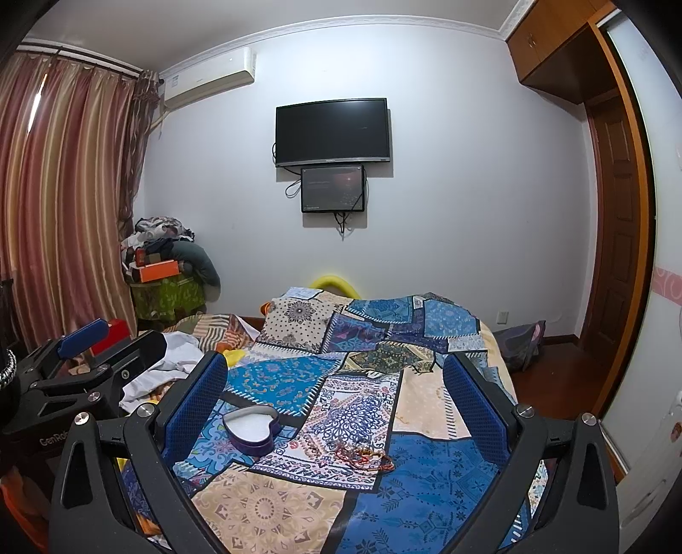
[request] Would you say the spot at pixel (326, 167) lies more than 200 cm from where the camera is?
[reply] No.
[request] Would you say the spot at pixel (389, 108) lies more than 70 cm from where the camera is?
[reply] Yes.
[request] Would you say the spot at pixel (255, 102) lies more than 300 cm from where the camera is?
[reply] No.
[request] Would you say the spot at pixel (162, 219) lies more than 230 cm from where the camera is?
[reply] No.
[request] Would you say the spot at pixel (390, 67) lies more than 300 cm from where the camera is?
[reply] No.
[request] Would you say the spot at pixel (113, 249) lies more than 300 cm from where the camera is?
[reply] No.
